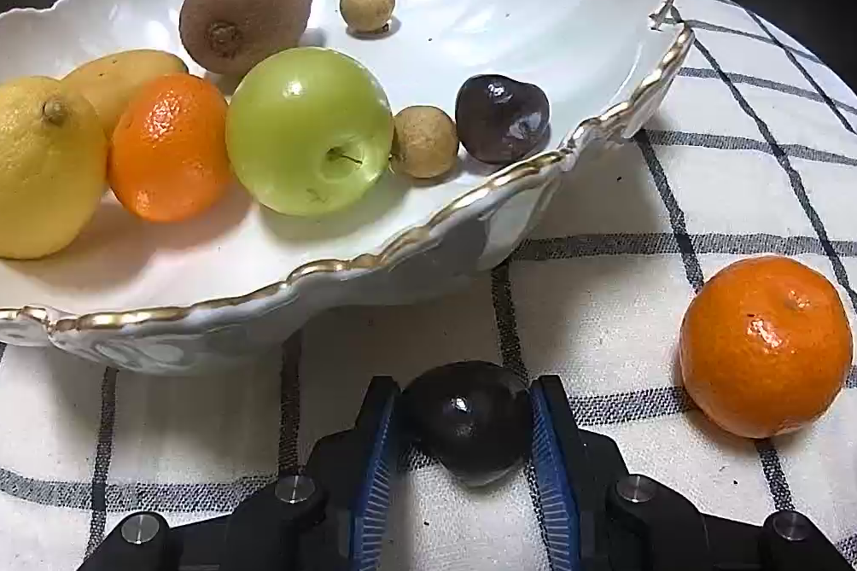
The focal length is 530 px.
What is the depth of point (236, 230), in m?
0.15
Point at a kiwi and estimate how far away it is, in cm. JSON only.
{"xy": [245, 12], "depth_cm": 17.2}
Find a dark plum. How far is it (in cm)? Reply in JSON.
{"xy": [469, 430], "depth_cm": 10.7}
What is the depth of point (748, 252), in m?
0.16
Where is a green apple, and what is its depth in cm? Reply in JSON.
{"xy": [309, 131], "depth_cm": 12.8}
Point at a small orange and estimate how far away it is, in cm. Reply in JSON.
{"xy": [170, 146], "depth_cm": 13.2}
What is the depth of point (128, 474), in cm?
11.2
